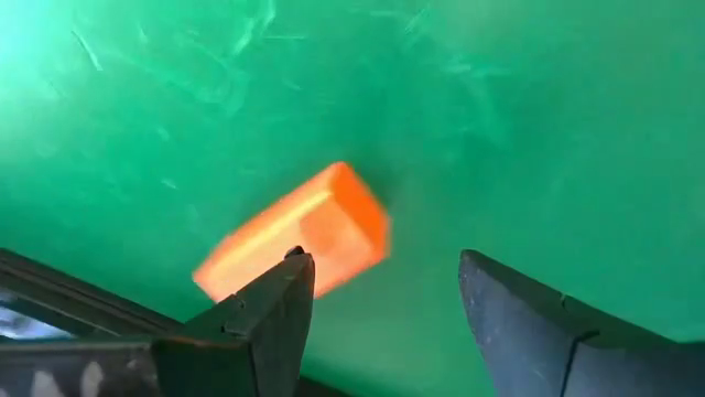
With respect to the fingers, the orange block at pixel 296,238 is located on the left.
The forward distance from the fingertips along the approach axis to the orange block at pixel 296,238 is 1.2 inches.
